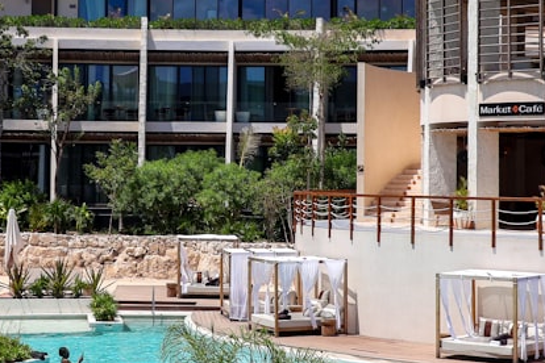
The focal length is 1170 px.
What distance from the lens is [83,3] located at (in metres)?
48.9

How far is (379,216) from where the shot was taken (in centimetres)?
2376

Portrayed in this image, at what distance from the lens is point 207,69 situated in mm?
45579

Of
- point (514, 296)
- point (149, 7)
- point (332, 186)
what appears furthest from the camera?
point (149, 7)

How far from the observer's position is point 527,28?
2916cm

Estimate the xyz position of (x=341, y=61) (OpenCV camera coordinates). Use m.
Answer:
(2.50, -4.36, 42.35)

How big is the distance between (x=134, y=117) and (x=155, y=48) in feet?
9.16

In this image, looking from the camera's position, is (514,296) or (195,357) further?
(514,296)

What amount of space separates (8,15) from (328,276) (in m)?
26.5

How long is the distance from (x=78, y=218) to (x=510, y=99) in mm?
15717

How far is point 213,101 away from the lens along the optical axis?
1779 inches

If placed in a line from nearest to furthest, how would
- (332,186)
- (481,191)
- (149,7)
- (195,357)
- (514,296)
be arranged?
(195,357), (514,296), (481,191), (332,186), (149,7)

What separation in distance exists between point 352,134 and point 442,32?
15.3 metres

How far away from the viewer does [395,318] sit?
2408 cm

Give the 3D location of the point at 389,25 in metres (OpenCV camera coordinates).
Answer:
(4.42, -5.93, 44.46)

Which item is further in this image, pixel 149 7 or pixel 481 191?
pixel 149 7

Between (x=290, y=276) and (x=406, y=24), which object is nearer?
(x=290, y=276)

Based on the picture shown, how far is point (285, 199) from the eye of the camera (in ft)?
117

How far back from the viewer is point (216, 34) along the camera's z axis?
45.1m

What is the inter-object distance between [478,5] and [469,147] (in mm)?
3379

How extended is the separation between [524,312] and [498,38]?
320 inches

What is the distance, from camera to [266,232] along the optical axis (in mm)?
35953

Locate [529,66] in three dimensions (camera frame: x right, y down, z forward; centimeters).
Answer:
(598, -269, 2748)
